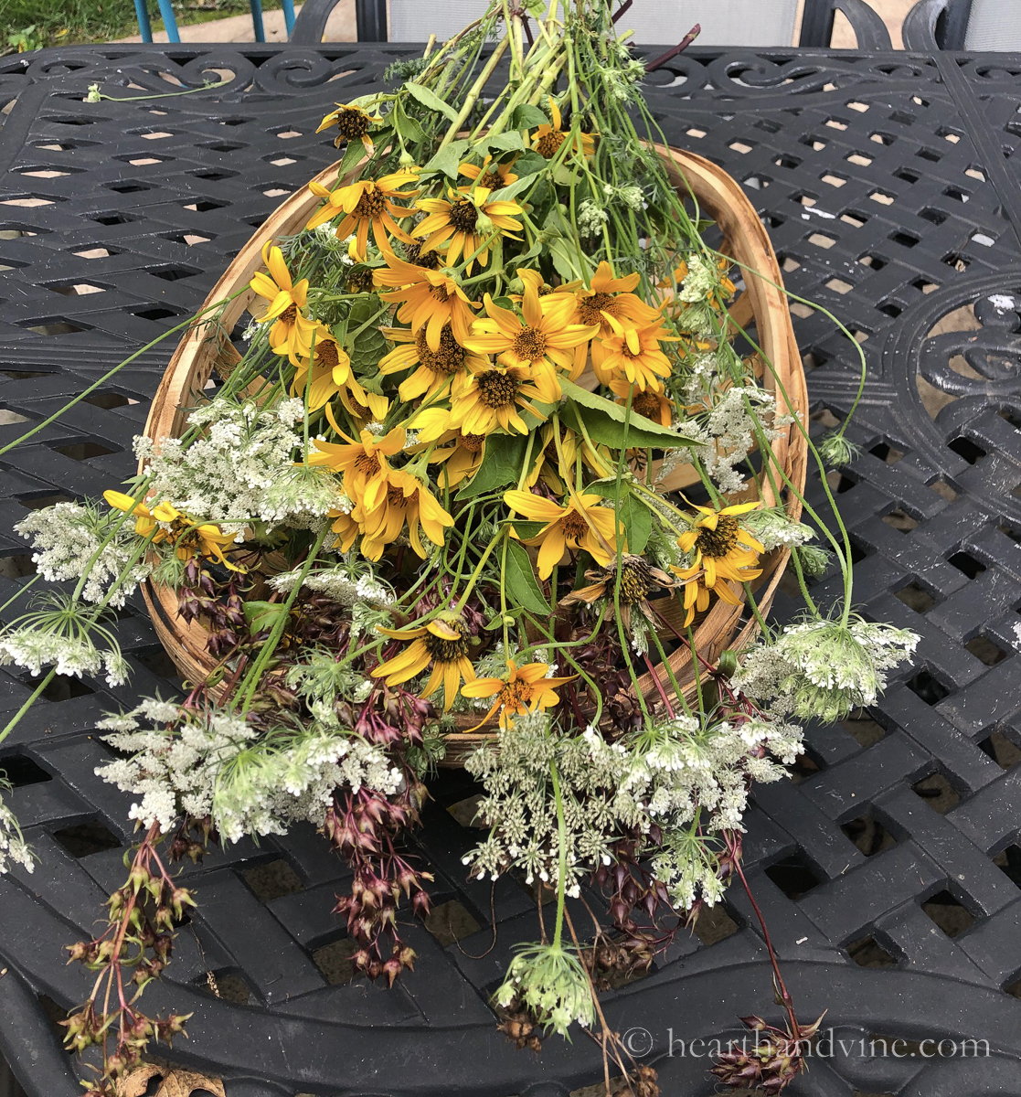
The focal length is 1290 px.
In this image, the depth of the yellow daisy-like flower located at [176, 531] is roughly 66.0 centimeters.
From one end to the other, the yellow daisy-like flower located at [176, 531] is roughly 8.2 centimeters.
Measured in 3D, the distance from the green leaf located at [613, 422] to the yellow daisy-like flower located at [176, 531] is 23.0 centimeters.
